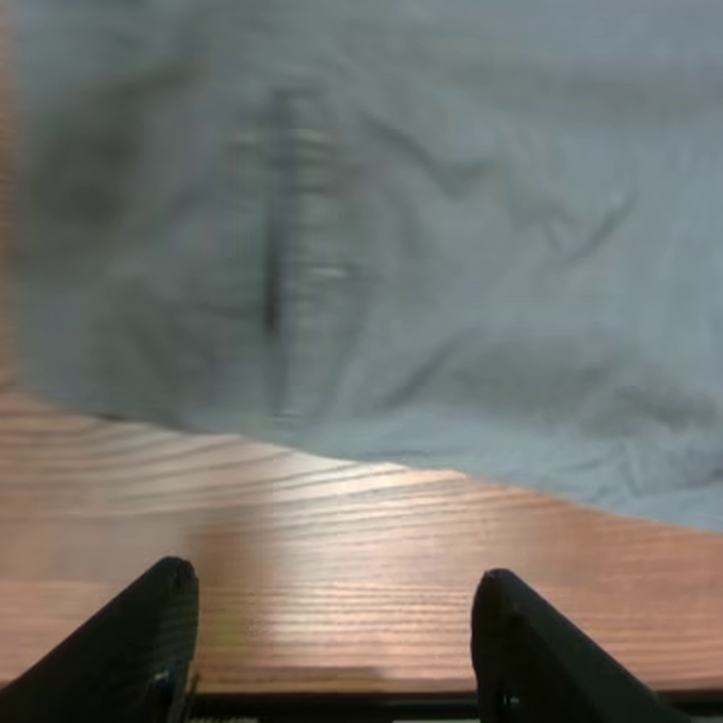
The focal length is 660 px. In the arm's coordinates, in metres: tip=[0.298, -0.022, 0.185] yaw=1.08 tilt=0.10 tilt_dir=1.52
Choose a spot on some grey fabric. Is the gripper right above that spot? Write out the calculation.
Grey fabric: at (545, 244)
Spot straight below the gripper: (297, 256)
Error right in the picture ≈ 0.106 m
Error up in the picture ≈ 0.005 m
Picture right, in the arm's axes = (cos(yaw), sin(yaw)) = (cos(1.08), sin(1.08)) = (0.471, 0.882)
Picture up, in the arm's axes = (-sin(yaw), cos(yaw)) = (-0.882, 0.471)
Move = error right × picture right + error up × picture up = 0.106 × (0.471, 0.882) + 0.005 × (-0.882, 0.471) = (0.046, 0.096) m
Goal = tip + move = (0.298, -0.022) + (0.046, 0.096) = (0.344, 0.074) m
Distance to move = √(0.046² + 0.096²) = 0.106 m
Lined up (within 0.02 m)? 0.106 ≥ 0.02, so no
